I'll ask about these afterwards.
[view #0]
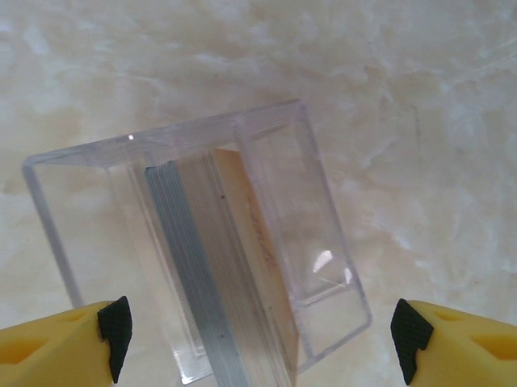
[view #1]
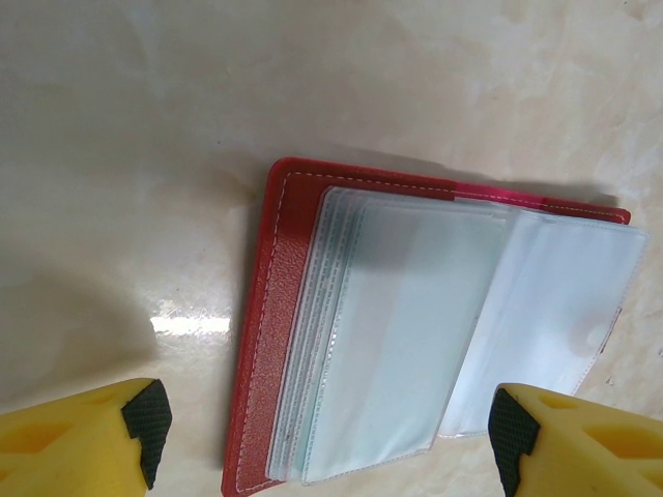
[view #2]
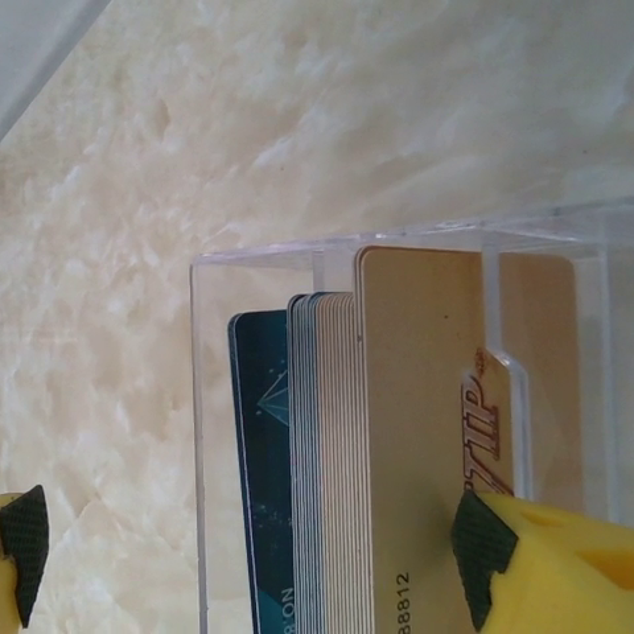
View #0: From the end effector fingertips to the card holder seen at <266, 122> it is 0.113 m.
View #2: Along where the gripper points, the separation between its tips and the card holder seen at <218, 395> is 0.111 m.
